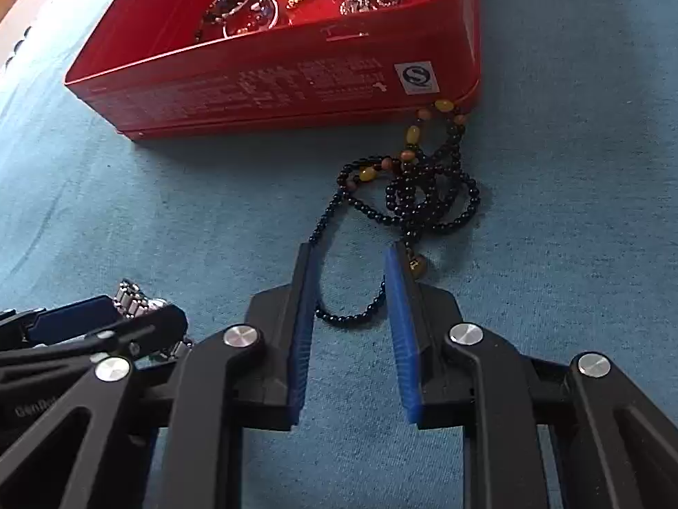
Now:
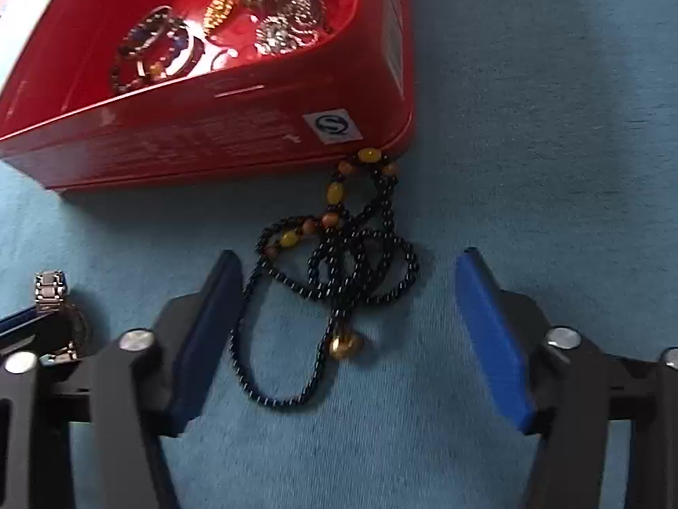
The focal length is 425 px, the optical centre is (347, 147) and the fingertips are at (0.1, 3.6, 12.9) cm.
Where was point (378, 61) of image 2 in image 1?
[460, 25]
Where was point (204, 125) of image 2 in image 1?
[306, 69]
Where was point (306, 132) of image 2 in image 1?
[394, 82]
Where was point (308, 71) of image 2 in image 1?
[404, 26]
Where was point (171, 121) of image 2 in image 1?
[275, 62]
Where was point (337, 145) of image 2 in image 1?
[417, 96]
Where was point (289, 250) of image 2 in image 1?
[367, 183]
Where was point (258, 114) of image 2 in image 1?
[356, 61]
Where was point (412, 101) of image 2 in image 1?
[479, 68]
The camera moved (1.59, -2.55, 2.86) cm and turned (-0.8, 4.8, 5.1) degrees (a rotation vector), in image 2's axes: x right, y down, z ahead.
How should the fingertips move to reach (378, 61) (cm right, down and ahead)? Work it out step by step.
Same point in image 1: (460, 25)
Lens distortion: too large to triangulate
Estimated depth ≈ 12.3 cm
Right of the camera = (x - centre x) * depth / focal length = (378 - 347) * 12.3 / 425 = 0.9 cm
Down from the camera = (y - centre y) * depth / focal length = (61 - 147) * 12.3 / 425 = -2.5 cm
From the fingertips = (right, down, depth) - fingertips = (0.9, -2.5, 12.3) - (0.1, 3.6, 12.9) = (0.8, -6.1, -0.6) cm
If I closed now, would that point be between the fingertips? no
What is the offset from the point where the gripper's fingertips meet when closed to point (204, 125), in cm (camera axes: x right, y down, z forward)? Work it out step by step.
Same point in image 1: (306, 69)
Lens distortion: too large to triangulate
Estimated depth ≈ 14.3 cm
Right of the camera ≈ -5.0 cm
Down from the camera ≈ -0.7 cm
From the fingertips = (right, down, depth) - fingertips = (-5.0, -0.7, 14.3) - (0.1, 3.6, 12.9) = (-5.1, -4.3, 1.4) cm
If I closed now, would that point be between the fingertips? no
